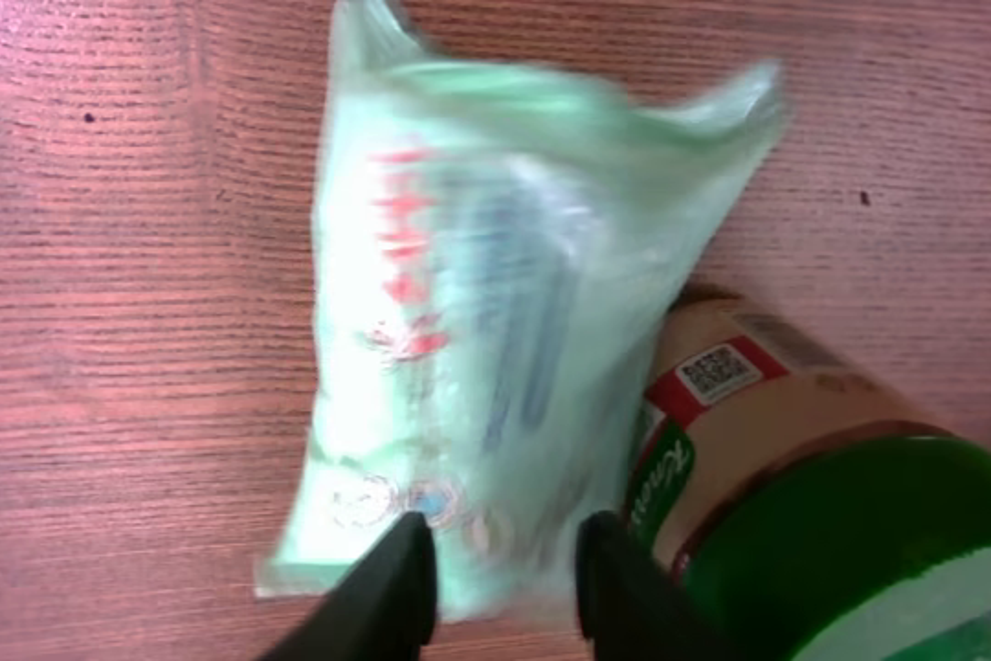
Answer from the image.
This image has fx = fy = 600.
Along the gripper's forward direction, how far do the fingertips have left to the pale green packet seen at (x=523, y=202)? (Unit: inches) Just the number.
1.5
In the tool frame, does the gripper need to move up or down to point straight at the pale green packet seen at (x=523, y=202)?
up
